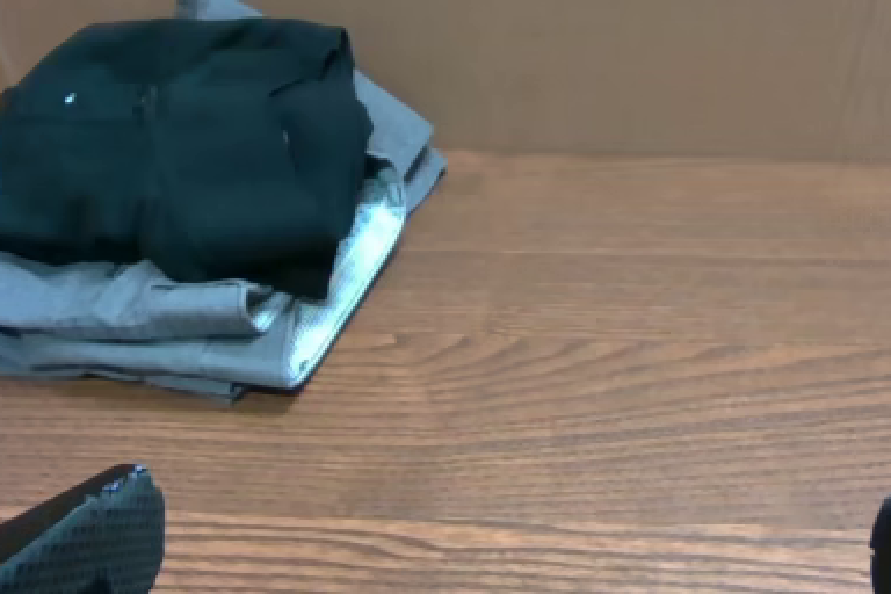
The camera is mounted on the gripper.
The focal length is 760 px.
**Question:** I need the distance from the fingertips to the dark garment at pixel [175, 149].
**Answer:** 0.340 m.

